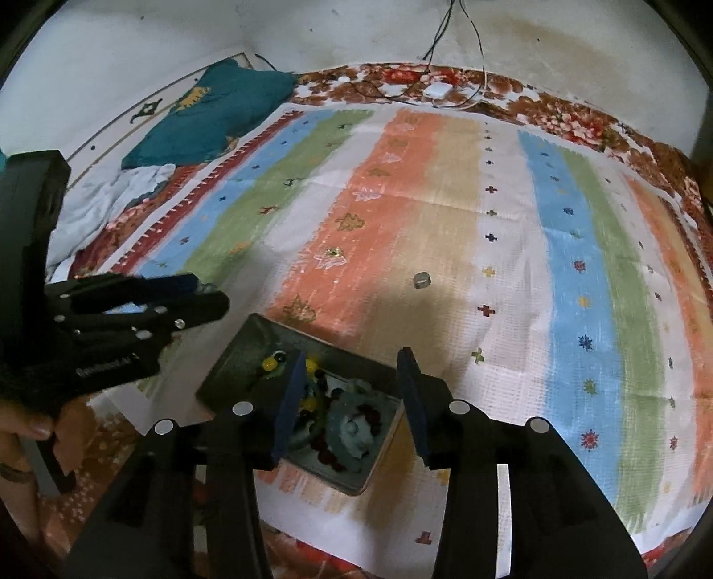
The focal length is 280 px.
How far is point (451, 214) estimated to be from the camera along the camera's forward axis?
36.5 centimetres

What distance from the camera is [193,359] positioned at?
0.874 ft

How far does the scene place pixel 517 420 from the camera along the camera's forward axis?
0.196 meters

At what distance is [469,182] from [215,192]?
0.486 metres

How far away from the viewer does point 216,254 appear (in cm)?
36.6

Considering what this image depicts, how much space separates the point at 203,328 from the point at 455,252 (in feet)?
1.051

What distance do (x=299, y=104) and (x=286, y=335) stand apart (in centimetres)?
84.1

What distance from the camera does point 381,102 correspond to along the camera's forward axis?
0.672 meters

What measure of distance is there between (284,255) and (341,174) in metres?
0.201

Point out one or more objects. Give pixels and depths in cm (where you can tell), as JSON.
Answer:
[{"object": "striped cloth", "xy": [579, 312], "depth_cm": 25.1}, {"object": "ring", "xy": [421, 279]}]

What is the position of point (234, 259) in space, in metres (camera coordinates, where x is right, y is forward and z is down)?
(-0.168, 0.355, -0.045)

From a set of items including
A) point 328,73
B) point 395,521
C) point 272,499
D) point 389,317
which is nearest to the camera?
point 395,521

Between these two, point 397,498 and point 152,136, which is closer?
point 397,498

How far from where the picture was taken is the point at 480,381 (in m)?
0.224

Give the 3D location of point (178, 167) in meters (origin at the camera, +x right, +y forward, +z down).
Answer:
(-0.497, 0.593, -0.350)

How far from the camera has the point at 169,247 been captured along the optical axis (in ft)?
1.302

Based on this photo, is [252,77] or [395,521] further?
[252,77]

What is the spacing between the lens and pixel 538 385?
8.30 inches
